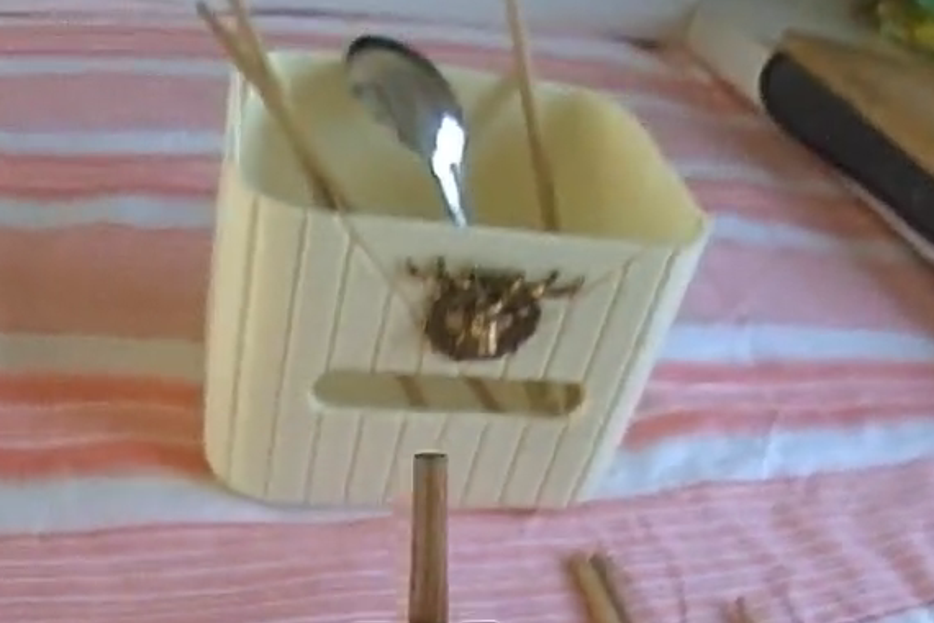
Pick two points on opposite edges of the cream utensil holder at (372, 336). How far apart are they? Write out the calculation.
True size ≈ 15.3 cm
Edges: (212, 270), (671, 318)
Size in the image = sqrt((671 - 212)^2 + (318 - 270)^2) = 462 px
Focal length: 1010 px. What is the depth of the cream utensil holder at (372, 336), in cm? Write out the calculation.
Distance = focal length * true size / size in the image = 1010 * 15.3 / 462 = 33.4 cm
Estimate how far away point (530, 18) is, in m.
0.806
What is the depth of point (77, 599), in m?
0.314
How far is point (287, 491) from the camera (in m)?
0.362
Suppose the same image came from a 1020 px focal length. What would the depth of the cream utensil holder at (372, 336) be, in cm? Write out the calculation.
Distance = focal length * true size / size in the image = 1020 * 15.3 / 462 = 33.8 cm
